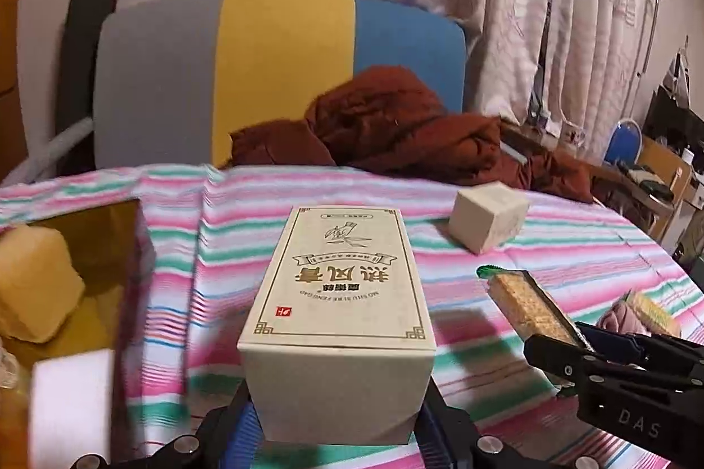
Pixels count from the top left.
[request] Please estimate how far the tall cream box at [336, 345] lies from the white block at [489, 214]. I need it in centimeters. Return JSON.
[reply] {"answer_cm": 28.3}
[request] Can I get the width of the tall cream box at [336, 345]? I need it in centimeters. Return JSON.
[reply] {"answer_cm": 5.4}
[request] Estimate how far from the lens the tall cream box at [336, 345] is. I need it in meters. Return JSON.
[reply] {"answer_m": 0.090}
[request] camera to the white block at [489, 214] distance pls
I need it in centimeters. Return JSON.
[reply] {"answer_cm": 31.3}
